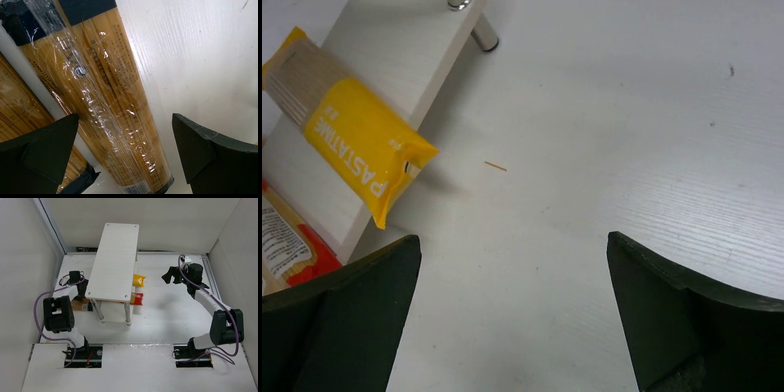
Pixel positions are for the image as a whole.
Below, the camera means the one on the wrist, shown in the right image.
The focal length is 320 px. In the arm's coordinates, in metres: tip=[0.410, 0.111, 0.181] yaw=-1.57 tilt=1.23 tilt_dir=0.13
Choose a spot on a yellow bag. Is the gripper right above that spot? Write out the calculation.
Yellow bag: at (359, 146)
Going straight down, the gripper lands at: (577, 274)
Offset right in the image ≈ -0.164 m
Offset up in the image ≈ 0.105 m
Image right, in the arm's axes = (cos(yaw), sin(yaw)) = (cos(-1.57), sin(-1.57)) = (0.001, -1.000)
Image up, in the arm's axes = (-sin(yaw), cos(yaw)) = (1.000, 0.001)
Move = offset right × image right + offset up × image up = -0.164 × (0.001, -1.000) + 0.105 × (1.000, 0.001) = (0.105, 0.164) m
Target = tip + move = (0.410, 0.111) + (0.105, 0.164) = (0.515, 0.275) m
Distance to move = √(0.105² + 0.164²) = 0.195 m
Lined up (within 0.02 m)? 0.195 ≥ 0.02, so no
